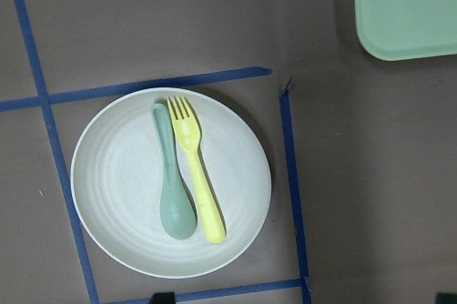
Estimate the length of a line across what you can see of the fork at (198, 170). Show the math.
Actual size ≈ 16.3 cm
Opposite edges: (177, 96), (219, 242)
Size in pixels = √((219 − 177)² + (242 − 96)²) = 152 px
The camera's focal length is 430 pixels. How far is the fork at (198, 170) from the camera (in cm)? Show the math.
Distance = focal length × actual size / size in pixels = 430 × 16.3 / 152 = 46.1 cm
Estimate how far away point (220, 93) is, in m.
0.440
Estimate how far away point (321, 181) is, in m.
0.466
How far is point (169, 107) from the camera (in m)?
0.429
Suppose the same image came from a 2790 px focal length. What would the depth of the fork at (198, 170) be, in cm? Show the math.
Distance = focal length × actual size / size in pixels = 2790 × 16.3 / 152 = 299.2 cm
